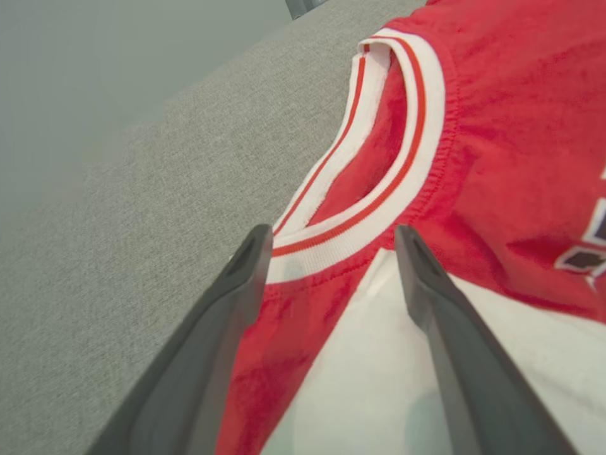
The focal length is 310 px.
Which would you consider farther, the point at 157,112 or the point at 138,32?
the point at 138,32

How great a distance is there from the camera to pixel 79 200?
240mm

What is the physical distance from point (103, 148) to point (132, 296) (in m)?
0.18

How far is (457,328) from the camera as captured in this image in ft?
0.22

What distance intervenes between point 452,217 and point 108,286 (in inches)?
7.13

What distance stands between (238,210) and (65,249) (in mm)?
134

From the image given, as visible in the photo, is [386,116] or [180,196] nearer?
[386,116]

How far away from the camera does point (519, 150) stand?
0.10m

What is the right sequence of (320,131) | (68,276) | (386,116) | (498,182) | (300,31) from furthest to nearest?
1. (300,31)
2. (68,276)
3. (320,131)
4. (386,116)
5. (498,182)

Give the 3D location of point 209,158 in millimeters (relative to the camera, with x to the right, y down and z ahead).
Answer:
(-59, -44, 200)

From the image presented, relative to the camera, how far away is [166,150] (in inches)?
8.94

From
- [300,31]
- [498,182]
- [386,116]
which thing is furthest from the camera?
[300,31]

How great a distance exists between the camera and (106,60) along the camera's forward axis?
0.49m

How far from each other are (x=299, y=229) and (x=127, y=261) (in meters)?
0.11

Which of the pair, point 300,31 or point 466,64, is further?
point 300,31

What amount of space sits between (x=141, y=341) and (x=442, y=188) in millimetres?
152

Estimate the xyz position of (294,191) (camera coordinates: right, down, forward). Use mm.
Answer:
(-4, -19, 159)

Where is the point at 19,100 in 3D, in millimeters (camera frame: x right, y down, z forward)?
(-445, -199, 484)

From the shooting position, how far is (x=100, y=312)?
171mm

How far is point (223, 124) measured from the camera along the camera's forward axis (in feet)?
0.71

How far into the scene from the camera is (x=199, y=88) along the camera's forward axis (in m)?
0.27

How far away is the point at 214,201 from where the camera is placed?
17.8 cm

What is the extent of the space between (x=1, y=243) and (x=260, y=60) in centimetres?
26.5
